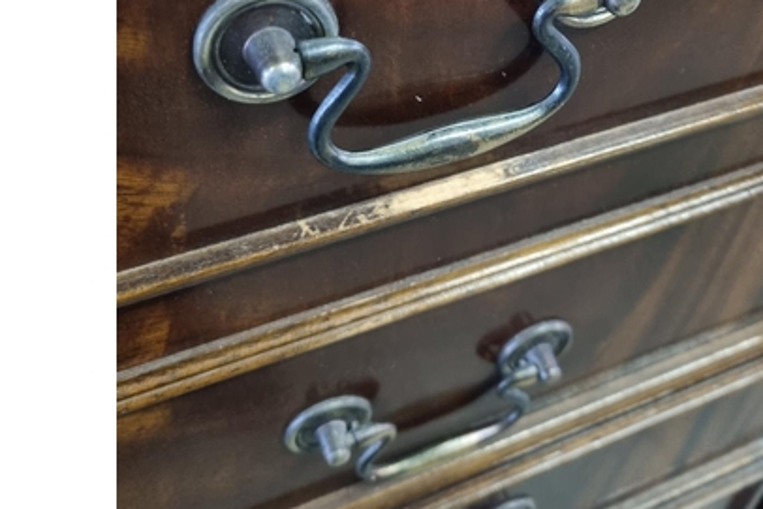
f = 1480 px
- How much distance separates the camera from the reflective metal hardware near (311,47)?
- Roughly 33.0 cm.
